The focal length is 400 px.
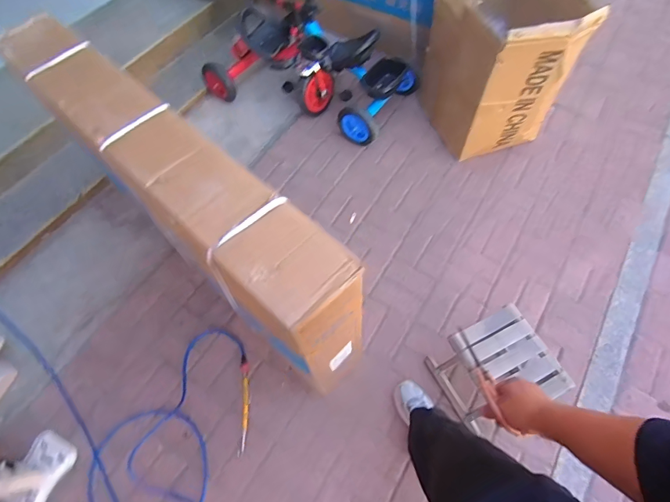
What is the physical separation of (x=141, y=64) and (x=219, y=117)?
2.116ft

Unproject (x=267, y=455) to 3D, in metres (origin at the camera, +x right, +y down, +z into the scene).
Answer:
(-0.216, 0.654, 1.294)

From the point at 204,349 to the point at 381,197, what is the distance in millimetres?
950

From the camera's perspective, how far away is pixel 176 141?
3.127ft

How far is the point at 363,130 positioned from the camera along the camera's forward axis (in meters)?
1.801

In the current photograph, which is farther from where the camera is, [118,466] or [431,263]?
[431,263]

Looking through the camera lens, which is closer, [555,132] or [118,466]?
[118,466]

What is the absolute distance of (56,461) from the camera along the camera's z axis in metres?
1.304

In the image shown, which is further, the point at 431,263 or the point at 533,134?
the point at 533,134

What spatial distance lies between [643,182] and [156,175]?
194.8 centimetres

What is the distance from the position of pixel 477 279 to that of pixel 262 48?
4.665 feet

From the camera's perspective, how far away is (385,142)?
200.5 cm

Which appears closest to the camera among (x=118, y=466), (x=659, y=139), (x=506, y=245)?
(x=118, y=466)

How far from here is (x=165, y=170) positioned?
909 mm

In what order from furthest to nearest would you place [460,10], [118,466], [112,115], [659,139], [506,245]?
[659,139] > [506,245] > [460,10] > [118,466] > [112,115]

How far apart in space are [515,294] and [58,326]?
66.49 inches

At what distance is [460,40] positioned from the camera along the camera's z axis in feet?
4.926

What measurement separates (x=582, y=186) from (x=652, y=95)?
606 millimetres

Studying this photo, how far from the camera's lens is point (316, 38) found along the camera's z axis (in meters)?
1.720

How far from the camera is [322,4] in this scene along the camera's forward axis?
1.854 meters

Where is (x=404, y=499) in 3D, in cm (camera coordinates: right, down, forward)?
(21.2, 75.4, 122.6)

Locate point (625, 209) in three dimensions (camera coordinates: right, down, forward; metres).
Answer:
(1.217, -0.174, 1.698)

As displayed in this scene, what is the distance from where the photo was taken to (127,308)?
1.412 meters
